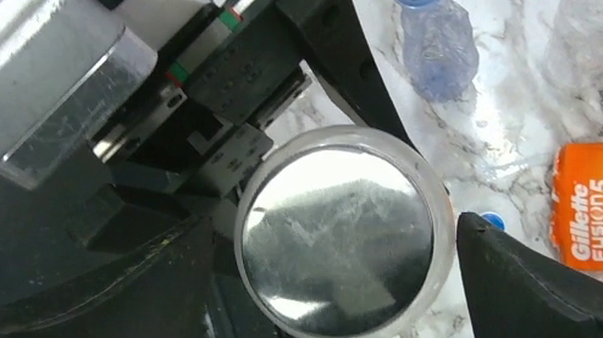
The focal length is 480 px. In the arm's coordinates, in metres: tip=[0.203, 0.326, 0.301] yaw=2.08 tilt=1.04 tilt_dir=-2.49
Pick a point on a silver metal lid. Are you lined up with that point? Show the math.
Silver metal lid: at (336, 238)
Where the gripper would land if it went straight down: (334, 224)
Gap right in the picture ≈ 0.006 m
Gap up in the picture ≈ -0.005 m
Picture right, in the arm's axes = (cos(yaw), sin(yaw)) = (cos(2.08), sin(2.08)) = (-0.487, 0.873)
Picture up, in the arm's axes = (-sin(yaw), cos(yaw)) = (-0.873, -0.487)
Move = gap right × picture right + gap up × picture up = 0.006 × (-0.487, 0.873) + (-0.005) × (-0.873, -0.487) = (0.001, 0.008) m
Goal = tip + move = (0.203, 0.326) + (0.001, 0.008) = (0.204, 0.334) m
Distance to move = √(0.001² + 0.008²) = 0.008 m
Lined up (within 0.02 m)? 0.008 < 0.02, so yes
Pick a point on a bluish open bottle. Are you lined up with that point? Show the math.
Bluish open bottle: at (430, 18)
Where the gripper would land if it went straight down: (334, 224)
Gap right in the picture ≈ 0.026 m
Gap up in the picture ≈ 0.112 m
Picture right, in the arm's axes = (cos(yaw), sin(yaw)) = (cos(2.08), sin(2.08)) = (-0.487, 0.873)
Picture up, in the arm's axes = (-sin(yaw), cos(yaw)) = (-0.873, -0.487)
Move = gap right × picture right + gap up × picture up = 0.026 × (-0.487, 0.873) + 0.112 × (-0.873, -0.487) = (-0.110, -0.032) m
Goal = tip + move = (0.203, 0.326) + (-0.110, -0.032) = (0.093, 0.294) m
Distance to move = √((-0.110)² + (-0.032)²) = 0.115 m
Lined up (within 0.02 m)? 0.115 ≥ 0.02, so no
